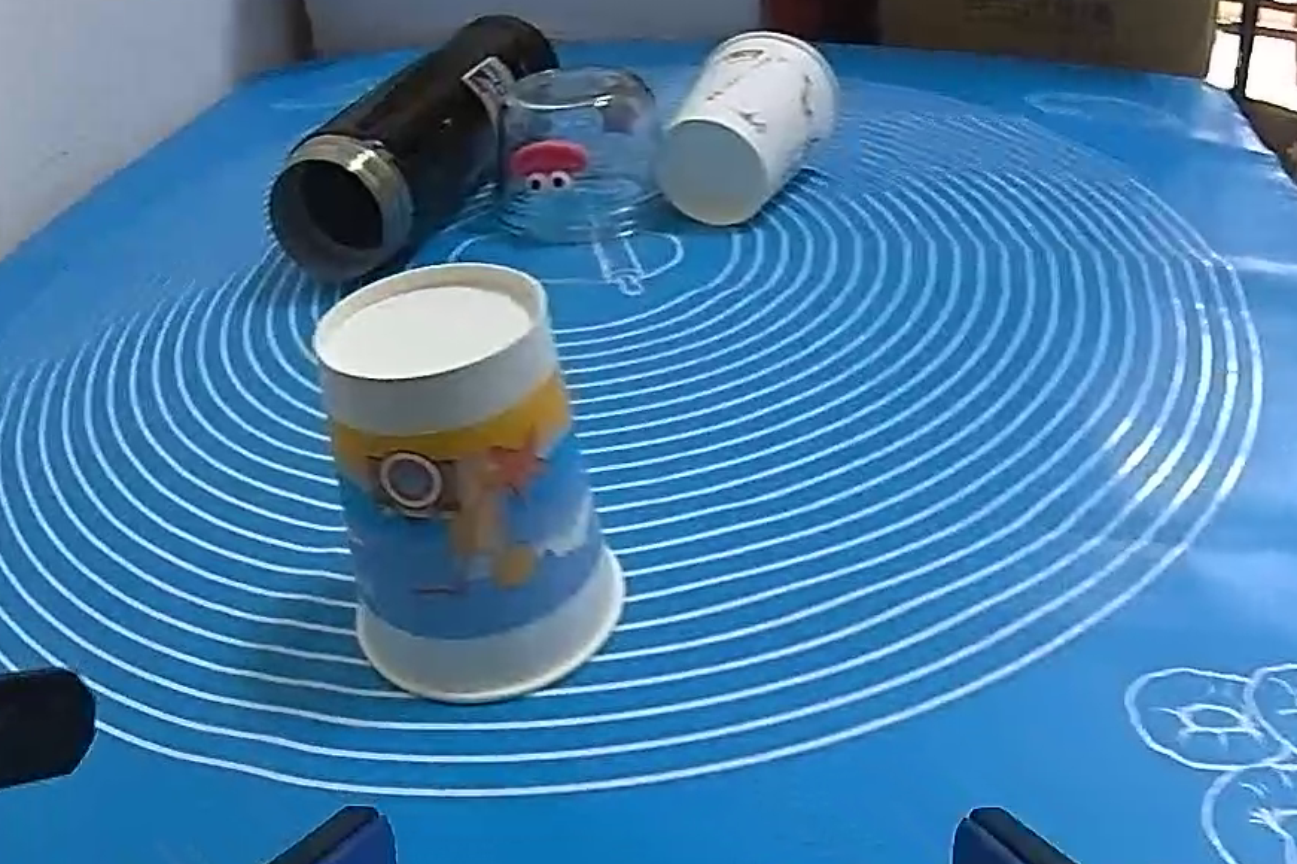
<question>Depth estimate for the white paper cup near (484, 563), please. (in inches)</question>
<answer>9.4 in</answer>
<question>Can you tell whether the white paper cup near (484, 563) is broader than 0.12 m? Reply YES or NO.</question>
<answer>NO</answer>
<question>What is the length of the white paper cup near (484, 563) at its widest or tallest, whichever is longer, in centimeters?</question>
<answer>10.1 cm</answer>
